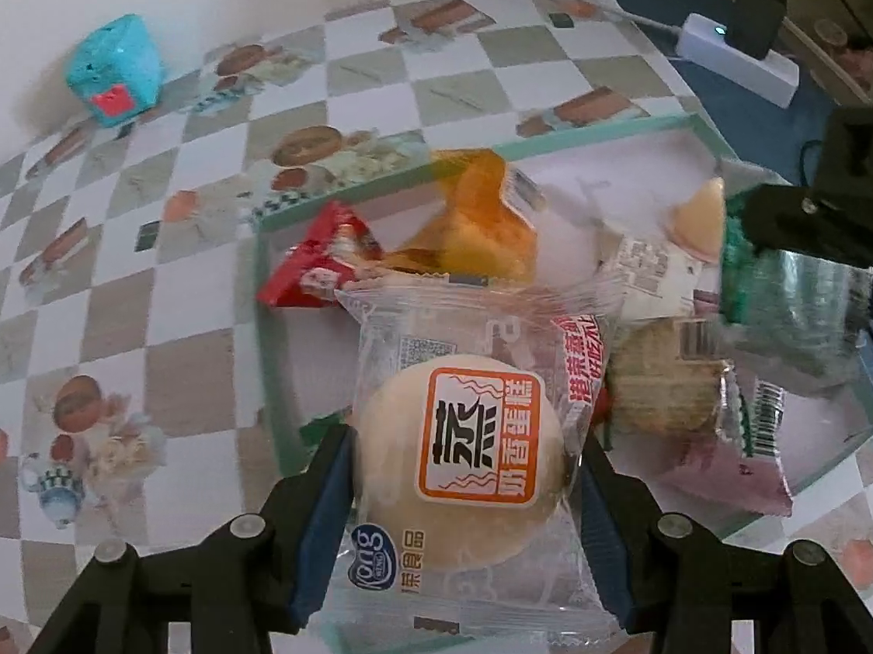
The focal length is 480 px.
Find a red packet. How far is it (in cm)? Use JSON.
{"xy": [339, 247], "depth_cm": 21.9}
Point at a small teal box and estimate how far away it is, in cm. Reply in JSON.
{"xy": [114, 72], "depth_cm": 31.3}
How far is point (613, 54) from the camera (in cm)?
34.9
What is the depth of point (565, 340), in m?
0.11
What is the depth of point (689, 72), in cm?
33.9
